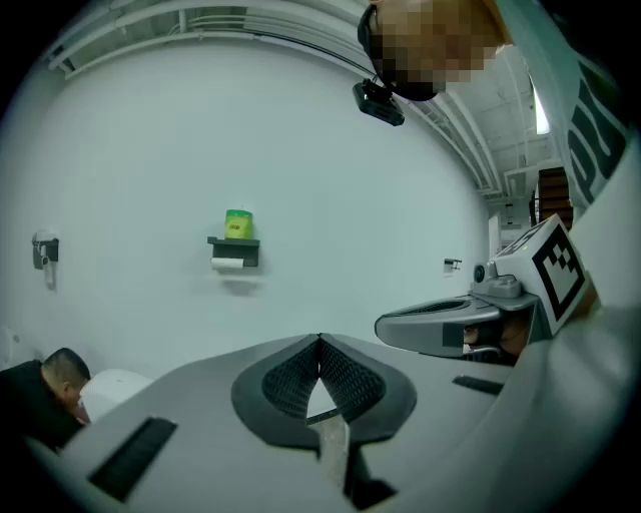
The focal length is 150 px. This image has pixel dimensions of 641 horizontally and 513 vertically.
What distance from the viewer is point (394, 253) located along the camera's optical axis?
0.864 meters

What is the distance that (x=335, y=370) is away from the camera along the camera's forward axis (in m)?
0.080

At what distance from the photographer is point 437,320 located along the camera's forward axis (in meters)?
0.078

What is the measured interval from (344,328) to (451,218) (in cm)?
152.0

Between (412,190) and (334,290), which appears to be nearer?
(334,290)

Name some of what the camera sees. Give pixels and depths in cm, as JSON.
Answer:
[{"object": "green can", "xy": [237, 222], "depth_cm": 45.0}, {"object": "old roll", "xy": [229, 264], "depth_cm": 44.1}]

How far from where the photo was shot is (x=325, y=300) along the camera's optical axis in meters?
0.685

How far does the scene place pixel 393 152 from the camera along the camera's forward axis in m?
0.860

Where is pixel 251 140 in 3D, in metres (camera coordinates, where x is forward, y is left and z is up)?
(0.520, 0.295, 0.501)

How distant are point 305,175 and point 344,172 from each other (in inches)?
8.27

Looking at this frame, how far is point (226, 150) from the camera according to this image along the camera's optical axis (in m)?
0.484

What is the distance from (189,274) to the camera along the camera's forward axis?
45.9 centimetres

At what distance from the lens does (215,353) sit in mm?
494

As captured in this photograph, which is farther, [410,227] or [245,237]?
[410,227]

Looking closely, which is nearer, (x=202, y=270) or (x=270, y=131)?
(x=202, y=270)

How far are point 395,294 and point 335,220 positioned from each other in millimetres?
600

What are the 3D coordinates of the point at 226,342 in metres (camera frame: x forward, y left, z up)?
(0.515, 0.386, -0.350)

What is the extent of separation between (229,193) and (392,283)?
3.131 feet
